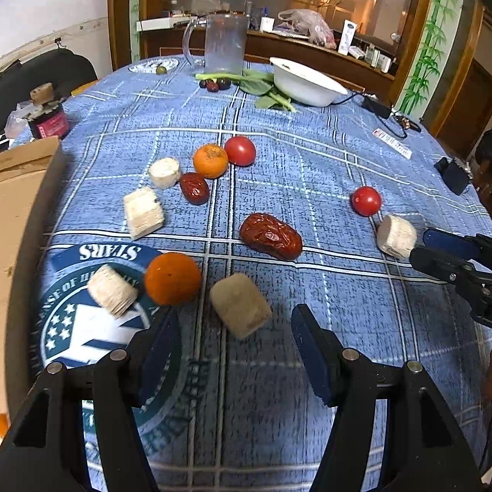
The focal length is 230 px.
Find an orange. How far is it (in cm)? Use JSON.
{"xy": [173, 277], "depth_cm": 12.7}
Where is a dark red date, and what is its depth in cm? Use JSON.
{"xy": [263, 233], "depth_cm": 15.3}
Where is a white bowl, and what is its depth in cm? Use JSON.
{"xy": [305, 84], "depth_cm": 29.2}
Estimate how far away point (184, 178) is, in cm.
18.1
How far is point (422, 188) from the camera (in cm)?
26.2
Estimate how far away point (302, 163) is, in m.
0.230
